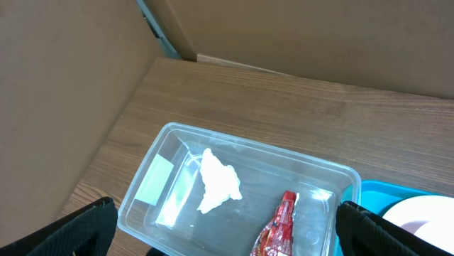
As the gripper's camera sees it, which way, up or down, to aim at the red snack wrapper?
down
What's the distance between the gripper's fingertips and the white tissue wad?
30.2 centimetres
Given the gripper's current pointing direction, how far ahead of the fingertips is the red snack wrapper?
16.2 centimetres
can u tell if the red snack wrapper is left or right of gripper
right
